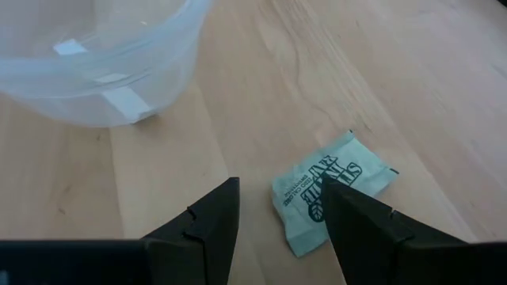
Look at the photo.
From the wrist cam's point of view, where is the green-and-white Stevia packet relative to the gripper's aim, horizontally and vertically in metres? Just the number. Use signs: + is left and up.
(-0.031, 0.007)
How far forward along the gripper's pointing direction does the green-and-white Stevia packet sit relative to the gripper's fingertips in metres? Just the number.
0.012
